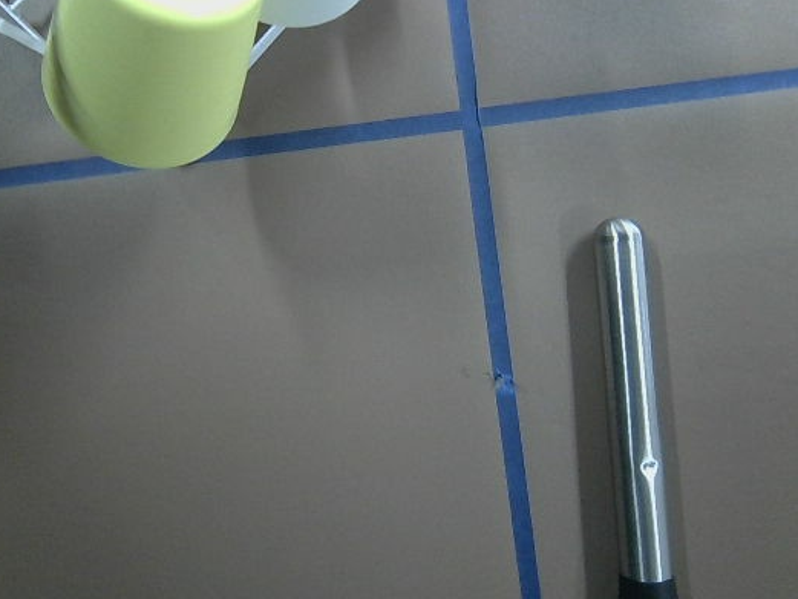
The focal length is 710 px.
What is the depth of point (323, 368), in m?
0.361
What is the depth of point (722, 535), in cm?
35.9
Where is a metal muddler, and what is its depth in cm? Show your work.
Pixel: (625, 314)
Edges: (611, 411), (655, 408)
Apparent span = sqrt((655 - 611)^2 + (411 - 408)^2) = 44 px
True span: about 2.0 cm
Depth = focal length * true span / apparent span = 710 * 2.0 / 44 = 32.3 cm
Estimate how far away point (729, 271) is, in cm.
35.9
